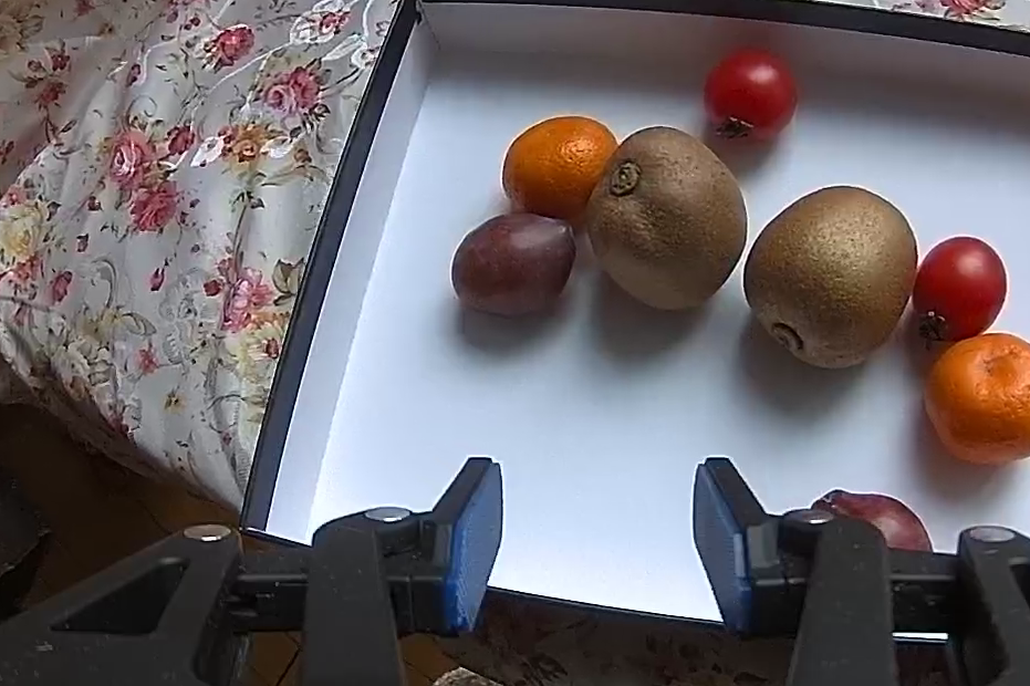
For the plum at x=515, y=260, the stationary target, which direction must the tomato at x=748, y=95 be moved horizontally in the image? left
In the photo, is the tomato at x=748, y=95 further right or further left than the small orange at x=558, y=160? right
Picture-wise, does getting the tomato at x=748, y=95 to the plum require moving it down or up? down
